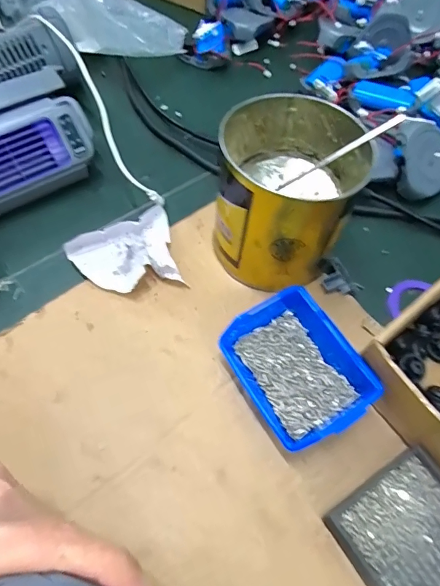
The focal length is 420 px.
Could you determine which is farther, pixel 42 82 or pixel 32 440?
pixel 42 82

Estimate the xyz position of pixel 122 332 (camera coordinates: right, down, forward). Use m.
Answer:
(-0.086, 0.035, 0.374)

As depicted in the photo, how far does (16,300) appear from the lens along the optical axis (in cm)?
38.4

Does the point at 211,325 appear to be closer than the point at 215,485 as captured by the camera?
No

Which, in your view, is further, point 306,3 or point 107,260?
point 306,3

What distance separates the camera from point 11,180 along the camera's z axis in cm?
41.3

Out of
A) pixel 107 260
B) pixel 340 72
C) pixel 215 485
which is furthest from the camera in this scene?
pixel 340 72

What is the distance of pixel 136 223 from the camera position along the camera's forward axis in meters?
0.413

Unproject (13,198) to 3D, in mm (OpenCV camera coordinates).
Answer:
(-205, -94, 419)

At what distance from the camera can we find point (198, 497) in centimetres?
31.0

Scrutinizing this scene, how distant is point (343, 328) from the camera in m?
0.399

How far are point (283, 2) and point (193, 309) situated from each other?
47.8 centimetres

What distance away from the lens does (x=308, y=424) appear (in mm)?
322

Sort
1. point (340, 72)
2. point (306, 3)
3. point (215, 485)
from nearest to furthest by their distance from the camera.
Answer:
point (215, 485) < point (340, 72) < point (306, 3)

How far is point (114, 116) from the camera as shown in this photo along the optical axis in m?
0.537

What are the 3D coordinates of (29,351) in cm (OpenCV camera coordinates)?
(-16.4, 5.0, 36.1)

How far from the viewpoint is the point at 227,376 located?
1.173ft

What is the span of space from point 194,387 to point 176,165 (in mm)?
261

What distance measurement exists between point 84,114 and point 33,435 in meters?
0.322

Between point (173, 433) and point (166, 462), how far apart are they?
22 mm

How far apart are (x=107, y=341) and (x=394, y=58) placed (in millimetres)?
458

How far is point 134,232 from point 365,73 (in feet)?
1.114

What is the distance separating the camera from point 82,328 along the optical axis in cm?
37.3
